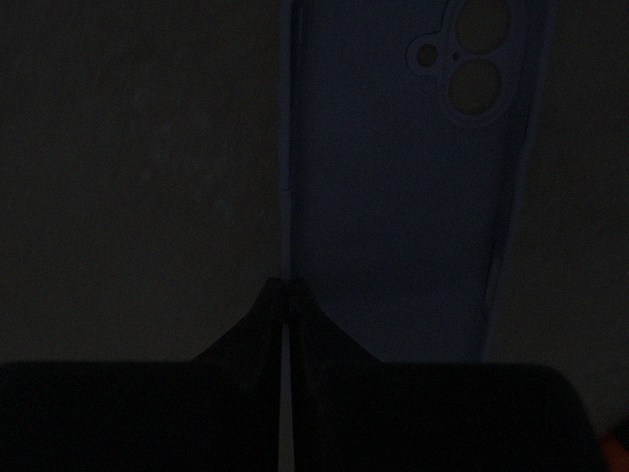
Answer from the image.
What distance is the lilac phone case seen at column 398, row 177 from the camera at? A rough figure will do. 14 cm
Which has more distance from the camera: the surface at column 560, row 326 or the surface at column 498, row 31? The surface at column 560, row 326
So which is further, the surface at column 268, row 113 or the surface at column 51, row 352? The surface at column 51, row 352
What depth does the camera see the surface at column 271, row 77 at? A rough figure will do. 13 cm
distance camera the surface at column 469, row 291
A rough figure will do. 16 cm
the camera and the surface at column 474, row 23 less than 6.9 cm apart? Nope
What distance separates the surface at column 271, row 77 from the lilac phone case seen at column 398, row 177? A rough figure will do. 5 cm
